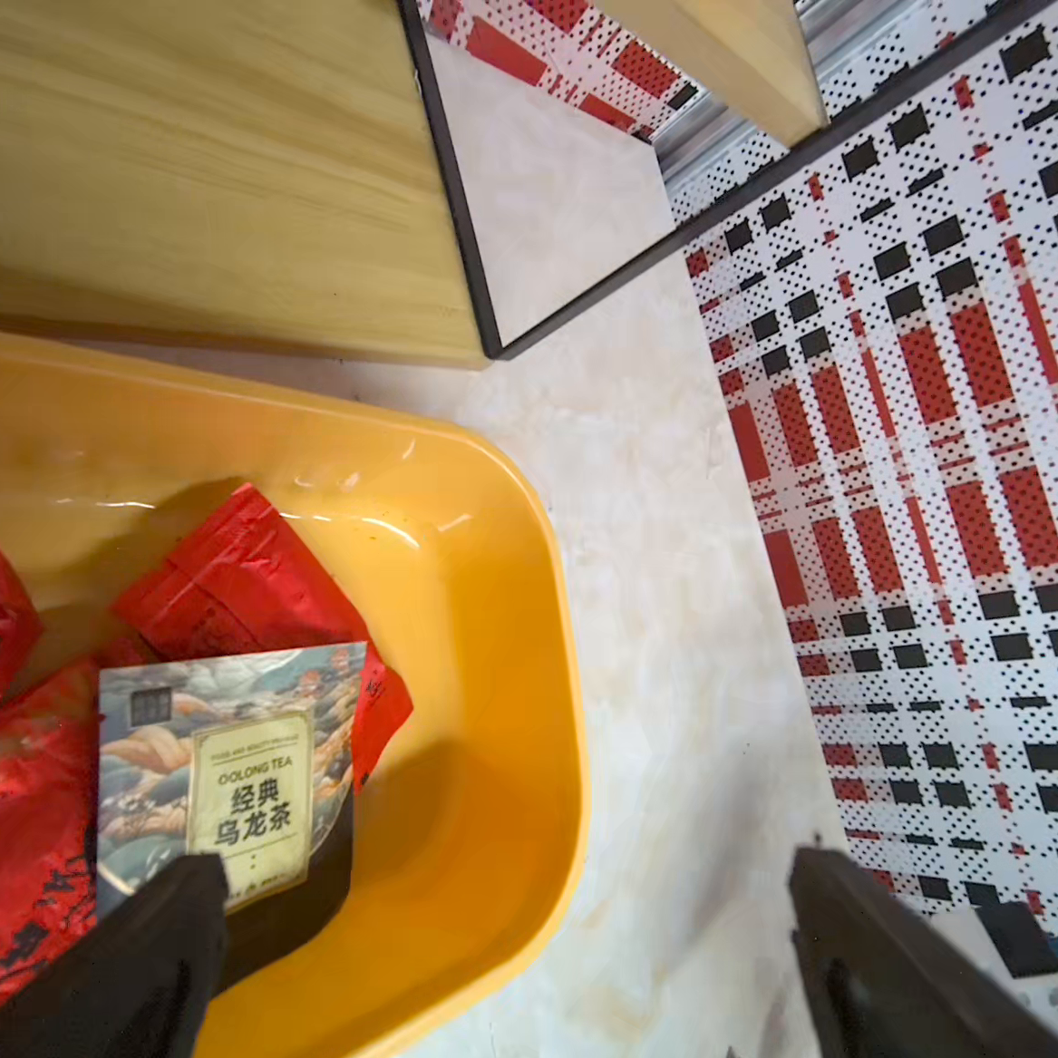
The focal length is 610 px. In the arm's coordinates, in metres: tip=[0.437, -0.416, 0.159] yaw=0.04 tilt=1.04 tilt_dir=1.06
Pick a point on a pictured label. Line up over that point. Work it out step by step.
Pictured label: pixel (237, 780)
Spot straight below the gripper: (237, 837)
Offset right in the picture ≈ -0.003 m
Offset up in the picture ≈ 0.015 m
Picture right, in the arm's axes = (cos(yaw), sin(yaw)) = (cos(0.04), sin(0.04)) = (0.999, 0.040)
Picture up, in the arm's axes = (-sin(yaw), cos(yaw)) = (-0.040, 0.999)
Move = offset right × picture right + offset up × picture up = -0.003 × (0.999, 0.040) + 0.015 × (-0.040, 0.999) = (-0.004, 0.015) m
Target = tip + move = (0.437, -0.416) + (-0.004, 0.015) = (0.433, -0.401) m
Distance to move = √((-0.004)² + 0.015²) = 0.016 m
Lined up before moving (within 0.02 m)? 0.016 < 0.02, so yes
